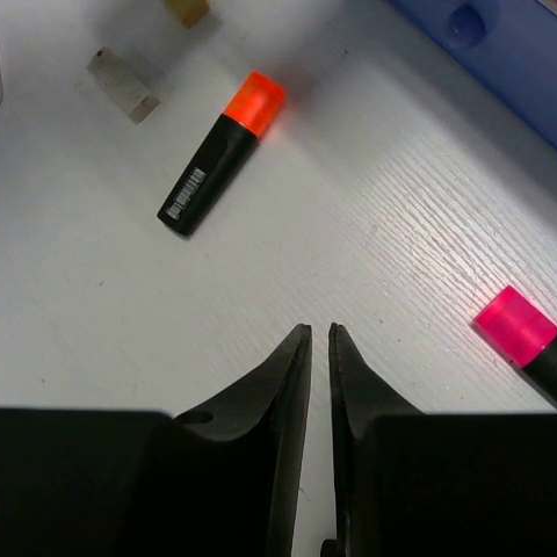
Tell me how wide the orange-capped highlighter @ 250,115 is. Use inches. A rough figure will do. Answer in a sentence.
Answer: Edge to edge, the orange-capped highlighter @ 250,115 spans 1 in.
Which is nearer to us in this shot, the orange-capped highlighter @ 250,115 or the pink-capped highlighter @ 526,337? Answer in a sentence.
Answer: Of the orange-capped highlighter @ 250,115 and the pink-capped highlighter @ 526,337, the one in front from the camera's view is the pink-capped highlighter.
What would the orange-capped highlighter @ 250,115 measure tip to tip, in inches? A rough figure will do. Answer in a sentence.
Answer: In the real world, the longest dimension of the orange-capped highlighter @ 250,115 is about 4 in.
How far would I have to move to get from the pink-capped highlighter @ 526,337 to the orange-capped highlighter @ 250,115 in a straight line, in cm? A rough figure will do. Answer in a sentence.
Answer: The distance of the pink-capped highlighter @ 526,337 from the orange-capped highlighter @ 250,115 is about 19 cm.
